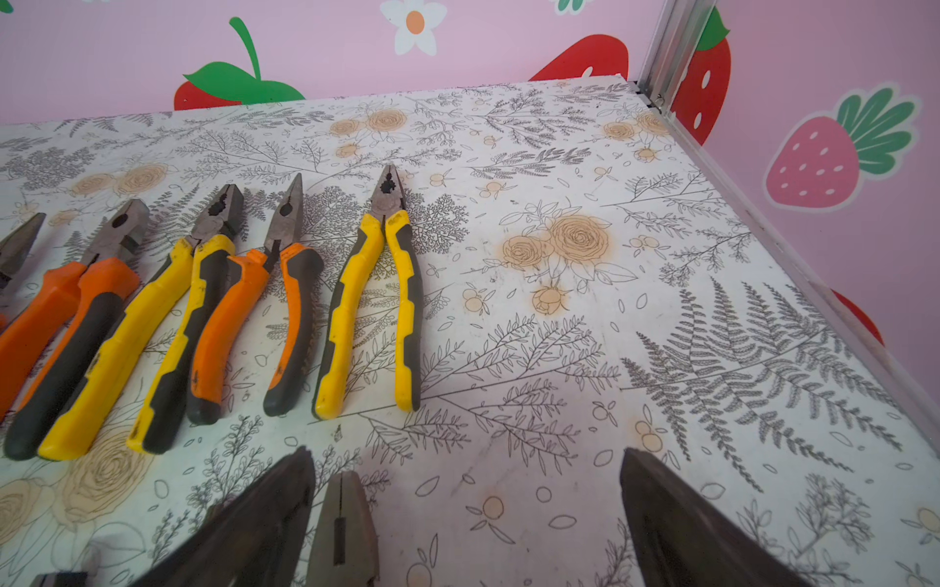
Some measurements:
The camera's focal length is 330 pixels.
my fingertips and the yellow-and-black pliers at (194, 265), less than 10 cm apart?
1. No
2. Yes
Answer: 1.
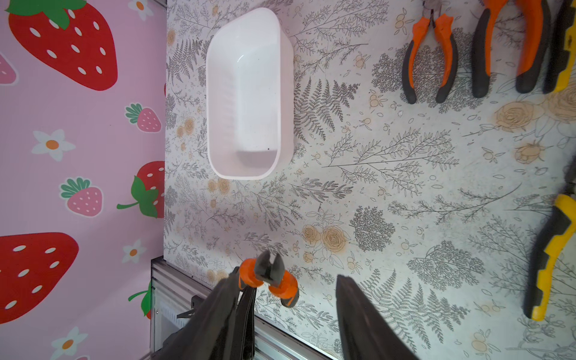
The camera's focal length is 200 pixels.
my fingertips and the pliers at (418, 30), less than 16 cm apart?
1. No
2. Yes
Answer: 1.
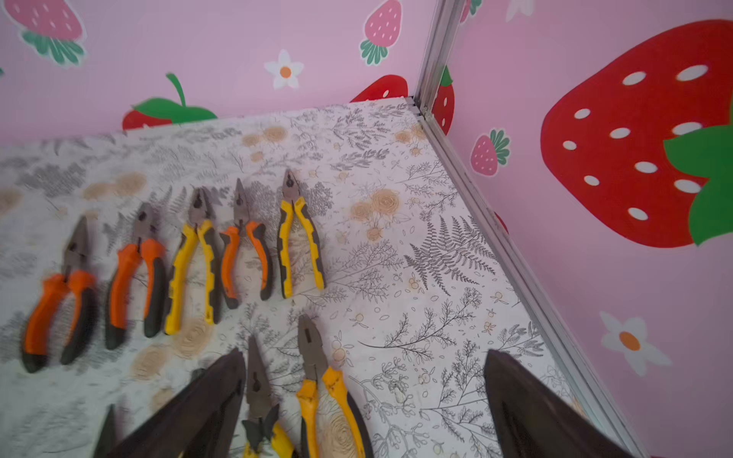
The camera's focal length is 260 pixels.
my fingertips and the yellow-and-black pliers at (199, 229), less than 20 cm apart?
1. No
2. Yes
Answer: 1.
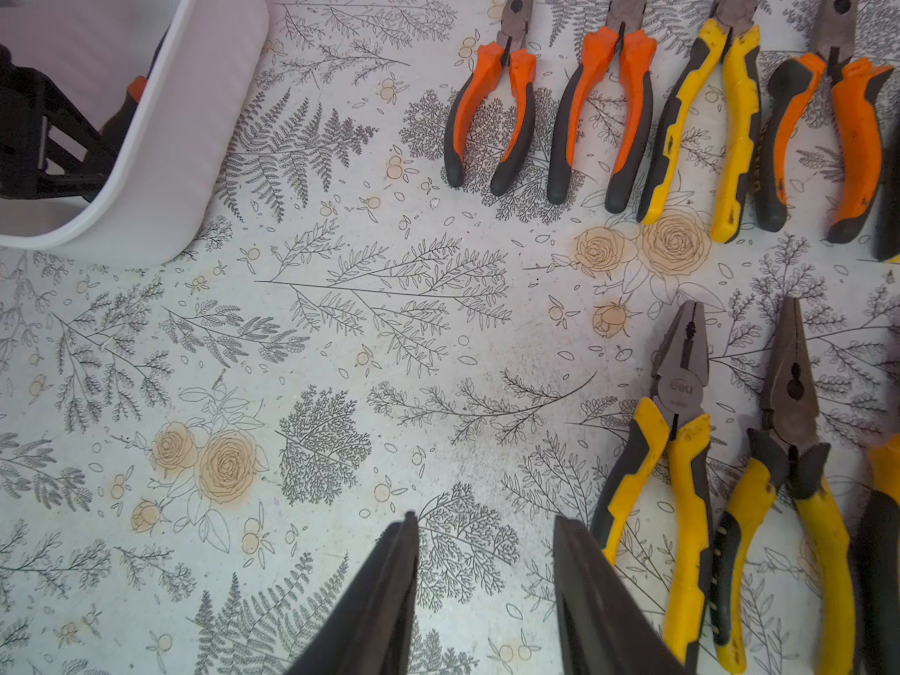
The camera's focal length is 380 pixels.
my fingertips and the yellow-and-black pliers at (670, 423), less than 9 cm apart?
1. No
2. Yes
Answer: 1.
